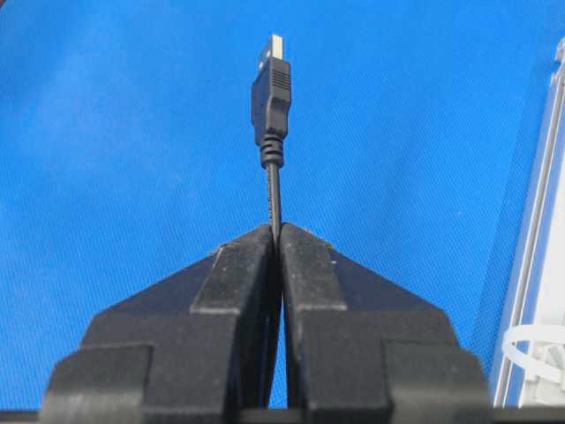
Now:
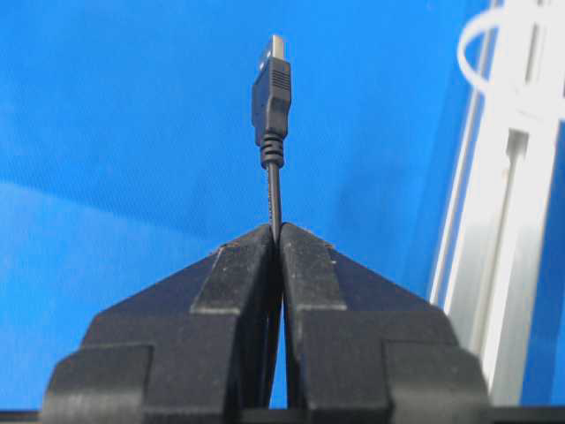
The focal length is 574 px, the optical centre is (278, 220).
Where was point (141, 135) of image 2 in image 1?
hidden
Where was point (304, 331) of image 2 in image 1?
on the gripper
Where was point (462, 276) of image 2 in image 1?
out of view
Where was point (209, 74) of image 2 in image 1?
hidden
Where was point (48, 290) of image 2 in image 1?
out of view
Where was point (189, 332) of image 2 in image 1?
on the gripper
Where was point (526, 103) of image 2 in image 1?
out of view
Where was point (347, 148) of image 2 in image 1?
hidden
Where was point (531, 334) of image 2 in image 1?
out of view
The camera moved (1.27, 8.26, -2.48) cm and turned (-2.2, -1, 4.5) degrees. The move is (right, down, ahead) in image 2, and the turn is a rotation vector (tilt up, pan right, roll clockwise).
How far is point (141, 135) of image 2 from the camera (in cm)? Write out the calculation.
Same point in image 1: hidden, so can't triangulate
Depth ≈ 23.9 cm
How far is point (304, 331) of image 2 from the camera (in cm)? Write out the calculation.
Same point in image 1: it moves with the camera, so can't triangulate
Depth ≈ 7.7 cm
